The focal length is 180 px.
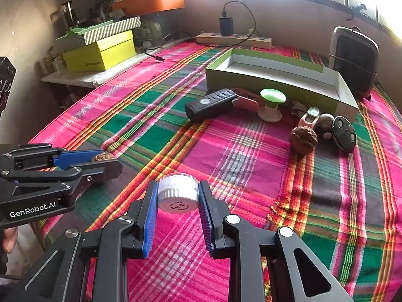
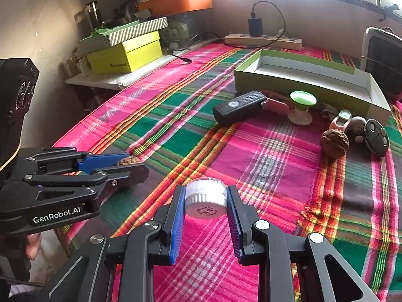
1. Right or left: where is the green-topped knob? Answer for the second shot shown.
Right.
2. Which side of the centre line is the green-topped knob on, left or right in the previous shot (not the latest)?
Right.
